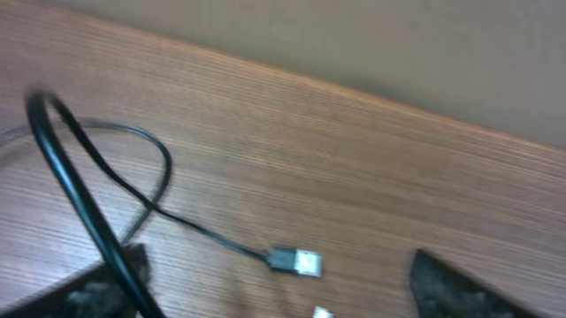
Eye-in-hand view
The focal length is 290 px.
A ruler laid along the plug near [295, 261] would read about 3.4 cm.
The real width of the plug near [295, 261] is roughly 1.4 cm.
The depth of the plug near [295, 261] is 17.1 cm.
